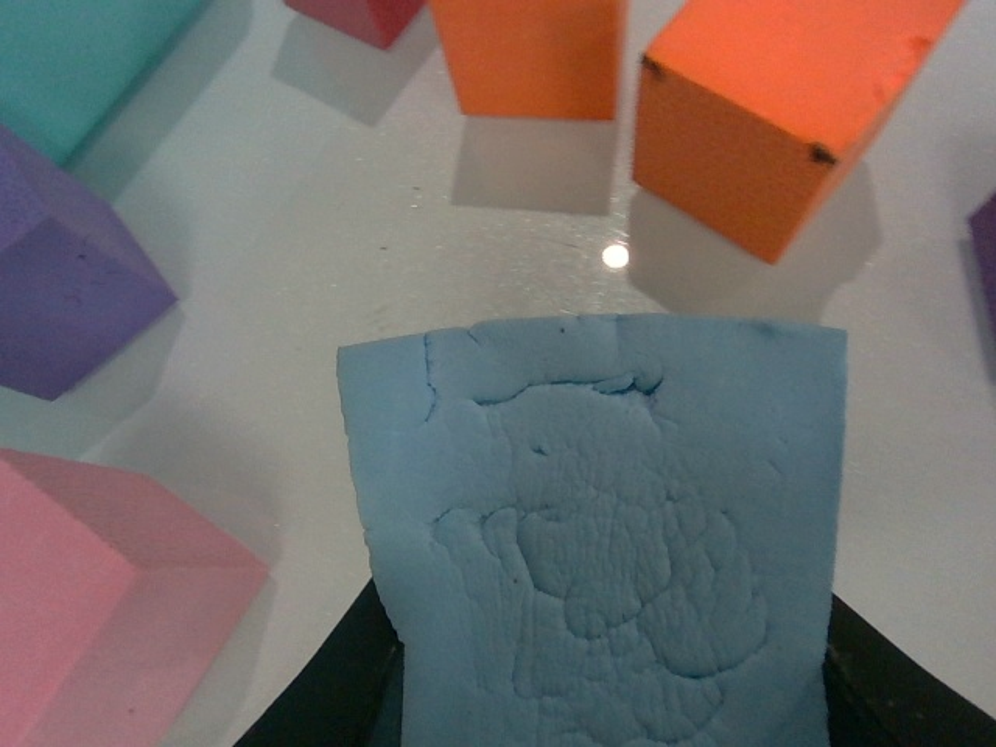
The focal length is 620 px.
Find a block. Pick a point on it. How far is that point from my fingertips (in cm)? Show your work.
Where the fingertips would meet: pixel (547, 519), depth ≈ 10.0 cm
Block: pixel (599, 531), depth ≈ 7.3 cm
Ahead = object depth - fingertip depth = 7.3 - 10.0 = -2.7 cm
Right of the fingertips ≈ 0.4 cm
Down from the fingertips ≈ -0.5 cm
Straight-line distance = √(ahead² + right² + down²) = √((-2.7)² + 0.4² + (-0.5)²) = 2.8 cm
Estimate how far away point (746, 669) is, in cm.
7.0
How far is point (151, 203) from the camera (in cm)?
26.2
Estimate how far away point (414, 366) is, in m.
0.077
